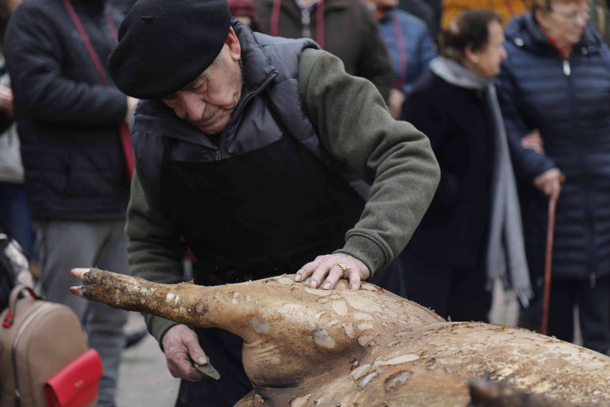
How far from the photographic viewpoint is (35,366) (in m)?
6.23

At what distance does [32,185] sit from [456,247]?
227 cm

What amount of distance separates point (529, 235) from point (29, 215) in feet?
9.48

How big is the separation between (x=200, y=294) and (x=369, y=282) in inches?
19.0

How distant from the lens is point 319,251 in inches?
203

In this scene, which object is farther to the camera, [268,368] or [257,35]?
[257,35]

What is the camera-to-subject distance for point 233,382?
207 inches

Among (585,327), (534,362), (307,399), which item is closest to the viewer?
(534,362)

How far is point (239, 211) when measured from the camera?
196 inches

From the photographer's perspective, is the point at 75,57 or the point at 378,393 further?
the point at 75,57

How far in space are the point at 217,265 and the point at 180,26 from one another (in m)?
1.09

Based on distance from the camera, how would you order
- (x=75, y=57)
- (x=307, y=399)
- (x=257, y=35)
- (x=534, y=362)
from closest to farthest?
(x=534, y=362) < (x=307, y=399) < (x=257, y=35) < (x=75, y=57)

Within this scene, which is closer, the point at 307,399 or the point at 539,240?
the point at 307,399

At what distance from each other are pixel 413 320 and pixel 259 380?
1.43 feet

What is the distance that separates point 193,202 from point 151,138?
0.23 meters

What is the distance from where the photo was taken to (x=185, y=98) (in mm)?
4719

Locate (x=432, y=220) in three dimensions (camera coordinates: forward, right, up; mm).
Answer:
(8820, 671, -91)

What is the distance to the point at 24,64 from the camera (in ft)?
25.3

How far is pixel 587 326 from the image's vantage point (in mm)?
9352

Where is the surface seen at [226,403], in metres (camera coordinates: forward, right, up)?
(5.24, -0.25, -0.62)

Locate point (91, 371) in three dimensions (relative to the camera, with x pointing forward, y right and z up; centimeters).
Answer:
(674, -86, -68)

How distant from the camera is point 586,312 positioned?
937cm

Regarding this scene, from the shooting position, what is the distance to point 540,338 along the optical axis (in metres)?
3.68
